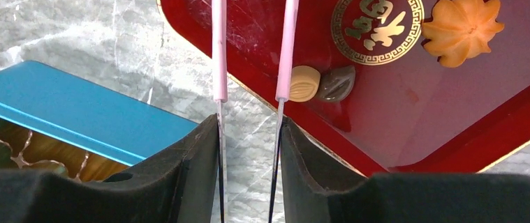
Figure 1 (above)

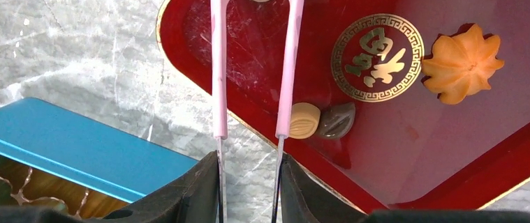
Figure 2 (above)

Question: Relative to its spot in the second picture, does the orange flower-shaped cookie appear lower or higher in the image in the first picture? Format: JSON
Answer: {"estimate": "higher"}

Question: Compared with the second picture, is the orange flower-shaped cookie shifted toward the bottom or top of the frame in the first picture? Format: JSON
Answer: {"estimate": "top"}

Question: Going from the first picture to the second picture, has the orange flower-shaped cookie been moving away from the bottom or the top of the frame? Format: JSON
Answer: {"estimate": "the top"}

